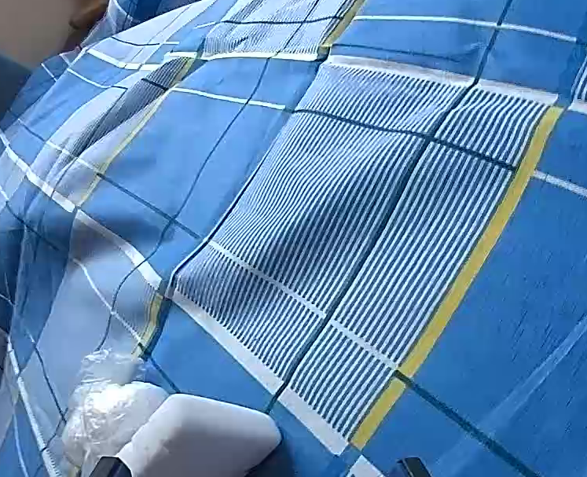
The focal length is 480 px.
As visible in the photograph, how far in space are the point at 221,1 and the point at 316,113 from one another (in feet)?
0.83

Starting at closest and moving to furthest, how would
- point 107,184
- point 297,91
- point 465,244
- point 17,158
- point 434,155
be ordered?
point 465,244 < point 434,155 < point 297,91 < point 107,184 < point 17,158

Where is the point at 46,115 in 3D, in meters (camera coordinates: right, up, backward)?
(-0.306, 0.169, -0.546)

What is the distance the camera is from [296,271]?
0.23 metres

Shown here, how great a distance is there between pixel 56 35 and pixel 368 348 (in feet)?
3.82

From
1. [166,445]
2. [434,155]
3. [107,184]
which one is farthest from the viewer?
[107,184]

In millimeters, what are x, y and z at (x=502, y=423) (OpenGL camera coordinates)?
(72, -59, -143)

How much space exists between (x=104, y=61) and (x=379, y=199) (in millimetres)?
510

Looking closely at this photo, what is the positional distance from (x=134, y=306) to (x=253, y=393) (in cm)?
12.2

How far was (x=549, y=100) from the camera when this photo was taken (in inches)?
7.25

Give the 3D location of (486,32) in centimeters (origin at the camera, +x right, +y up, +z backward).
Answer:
(9.9, 11.0, -22.1)

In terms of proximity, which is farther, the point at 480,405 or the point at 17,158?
the point at 17,158

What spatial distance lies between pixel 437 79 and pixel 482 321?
5.05 inches

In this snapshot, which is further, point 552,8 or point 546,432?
point 552,8

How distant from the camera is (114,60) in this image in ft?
1.88

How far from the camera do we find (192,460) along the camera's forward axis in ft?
0.55

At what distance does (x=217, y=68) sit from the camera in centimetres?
37.2

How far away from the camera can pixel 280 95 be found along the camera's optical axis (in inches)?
11.99

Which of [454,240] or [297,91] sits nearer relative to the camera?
[454,240]

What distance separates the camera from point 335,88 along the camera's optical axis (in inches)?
10.67

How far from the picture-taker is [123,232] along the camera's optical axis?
346mm

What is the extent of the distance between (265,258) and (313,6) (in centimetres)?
20.6

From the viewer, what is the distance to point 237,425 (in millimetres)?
179
